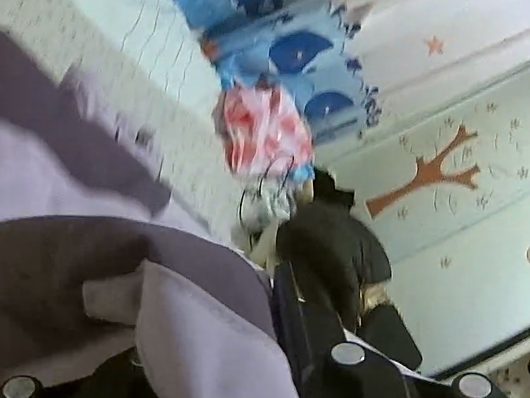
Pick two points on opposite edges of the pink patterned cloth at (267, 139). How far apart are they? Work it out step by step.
True size ≈ 26.6 cm
Endpoints: (264, 87), (269, 173)
Size in the image = √((269 - 264)² + (173 - 87)²) = 86 px
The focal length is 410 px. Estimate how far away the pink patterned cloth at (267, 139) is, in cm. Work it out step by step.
Depth = focal length · true size / size in the image = 410 · 26.6 / 86 = 126.8 cm
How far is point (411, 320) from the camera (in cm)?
158.3
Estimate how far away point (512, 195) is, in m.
1.58
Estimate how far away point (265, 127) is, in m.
1.19
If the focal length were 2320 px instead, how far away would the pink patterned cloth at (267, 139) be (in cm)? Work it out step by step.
Depth = focal length · true size / size in the image = 2320 · 26.6 / 86 = 717.6 cm
